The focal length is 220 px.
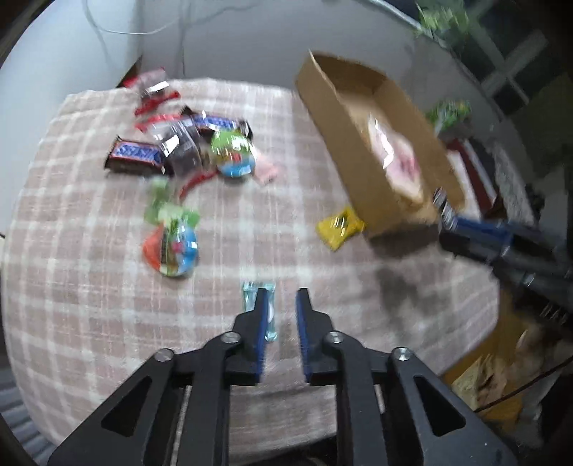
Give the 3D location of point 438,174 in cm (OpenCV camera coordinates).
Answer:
(22.9, -9.4, 25.5)

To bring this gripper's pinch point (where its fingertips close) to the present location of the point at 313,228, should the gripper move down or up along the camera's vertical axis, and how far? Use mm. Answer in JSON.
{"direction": "up", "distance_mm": 44}

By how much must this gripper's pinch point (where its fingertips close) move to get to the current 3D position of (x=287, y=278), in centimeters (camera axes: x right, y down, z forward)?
(0.5, -0.1, 5.2)

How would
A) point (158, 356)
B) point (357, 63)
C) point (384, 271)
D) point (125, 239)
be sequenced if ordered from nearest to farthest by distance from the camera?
point (158, 356)
point (125, 239)
point (384, 271)
point (357, 63)

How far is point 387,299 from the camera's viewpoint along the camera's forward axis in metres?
0.204

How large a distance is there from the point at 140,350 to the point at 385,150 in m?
0.294

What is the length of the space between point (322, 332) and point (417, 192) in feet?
0.666

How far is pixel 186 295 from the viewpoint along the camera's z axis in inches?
6.03

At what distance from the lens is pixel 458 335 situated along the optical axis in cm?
22.5

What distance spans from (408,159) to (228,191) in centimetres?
21.5

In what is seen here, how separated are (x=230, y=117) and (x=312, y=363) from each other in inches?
9.54

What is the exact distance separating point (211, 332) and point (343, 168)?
8.03 inches

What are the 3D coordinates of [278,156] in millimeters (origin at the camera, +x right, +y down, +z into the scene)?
(-4, -86, 220)

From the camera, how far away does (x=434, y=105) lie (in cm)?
64.7

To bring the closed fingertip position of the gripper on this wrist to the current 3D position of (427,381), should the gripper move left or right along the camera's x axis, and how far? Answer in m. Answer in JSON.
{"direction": "right", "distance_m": 0.048}

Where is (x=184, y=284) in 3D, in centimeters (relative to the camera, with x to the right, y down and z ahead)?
(-7.5, 3.6, 15.6)

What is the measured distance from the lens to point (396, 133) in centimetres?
30.1

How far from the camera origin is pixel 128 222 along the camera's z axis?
0.508 ft

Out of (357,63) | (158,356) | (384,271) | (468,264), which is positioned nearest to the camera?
(158,356)

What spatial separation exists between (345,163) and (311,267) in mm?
115

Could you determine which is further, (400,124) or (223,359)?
(400,124)

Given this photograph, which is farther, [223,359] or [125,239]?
[125,239]

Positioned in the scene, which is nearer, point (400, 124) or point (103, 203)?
point (103, 203)

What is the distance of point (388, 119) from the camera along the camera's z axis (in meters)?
0.305

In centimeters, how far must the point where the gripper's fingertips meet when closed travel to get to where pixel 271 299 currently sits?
4.5

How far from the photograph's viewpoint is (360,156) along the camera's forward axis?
0.192 m

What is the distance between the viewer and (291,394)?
0.150m
